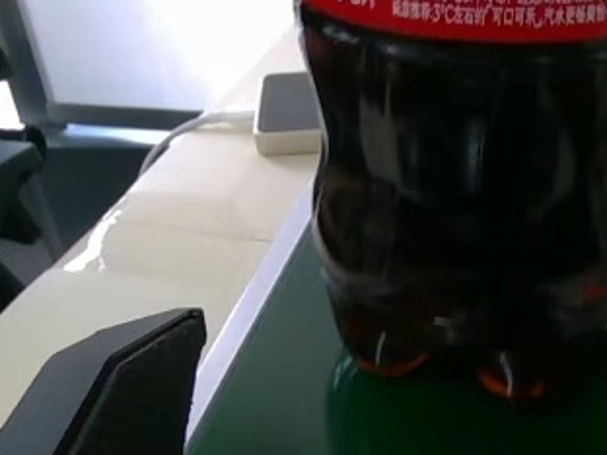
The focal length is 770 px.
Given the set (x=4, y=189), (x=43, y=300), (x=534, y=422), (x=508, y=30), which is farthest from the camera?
(x=4, y=189)

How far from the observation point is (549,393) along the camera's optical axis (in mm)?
126

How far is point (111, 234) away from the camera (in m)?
0.341

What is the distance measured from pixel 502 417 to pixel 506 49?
66 millimetres

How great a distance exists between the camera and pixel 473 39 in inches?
3.63

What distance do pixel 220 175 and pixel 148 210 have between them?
0.041 m

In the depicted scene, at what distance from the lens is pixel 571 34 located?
9.0 cm

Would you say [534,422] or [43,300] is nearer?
[534,422]

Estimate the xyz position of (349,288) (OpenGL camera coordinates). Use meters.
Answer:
(0.008, -0.010, -0.126)

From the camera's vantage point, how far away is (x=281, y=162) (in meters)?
0.382

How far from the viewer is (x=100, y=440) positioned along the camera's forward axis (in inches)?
2.78

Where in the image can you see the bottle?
(518, 177)

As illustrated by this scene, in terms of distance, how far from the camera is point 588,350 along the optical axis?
0.415ft

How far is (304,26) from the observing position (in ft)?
0.364

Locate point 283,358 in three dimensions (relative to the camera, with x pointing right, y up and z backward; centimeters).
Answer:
(-0.4, -2.5, -14.7)

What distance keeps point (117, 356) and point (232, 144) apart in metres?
0.328

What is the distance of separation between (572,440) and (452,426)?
0.020 meters
